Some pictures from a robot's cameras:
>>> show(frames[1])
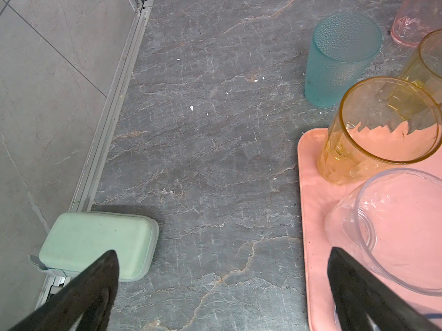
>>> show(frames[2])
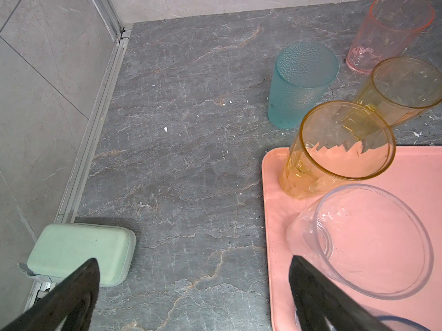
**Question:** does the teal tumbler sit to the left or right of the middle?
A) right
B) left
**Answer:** A

